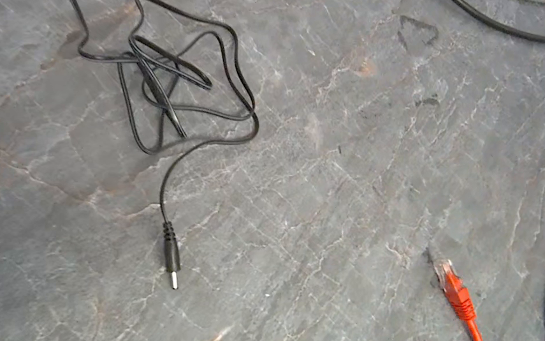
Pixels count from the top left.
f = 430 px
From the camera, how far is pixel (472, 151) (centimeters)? The scene depth at pixel (472, 151) is 37.1 centimeters.
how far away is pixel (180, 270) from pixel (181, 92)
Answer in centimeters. Going straight from pixel (181, 92) to pixel (180, 270) covers 10.9 centimeters.
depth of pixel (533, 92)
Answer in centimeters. In camera coordinates, pixel (533, 92) has a depth of 43.1 centimeters.
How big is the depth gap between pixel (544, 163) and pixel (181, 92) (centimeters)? The depth gap between pixel (181, 92) and the farther pixel (544, 163) is 11.8 centimeters.
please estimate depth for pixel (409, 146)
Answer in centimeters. Looking through the camera, pixel (409, 146) is about 34.5 centimeters away.
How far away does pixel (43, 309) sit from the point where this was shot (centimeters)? Pixel (43, 309) has a depth from the camera of 21.0 centimeters.
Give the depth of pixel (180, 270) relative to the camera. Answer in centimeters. The photo places pixel (180, 270) at a depth of 24.3 centimeters.
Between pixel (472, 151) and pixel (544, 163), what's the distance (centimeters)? Pixel (472, 151) and pixel (544, 163) sit about 8.5 centimeters from each other.
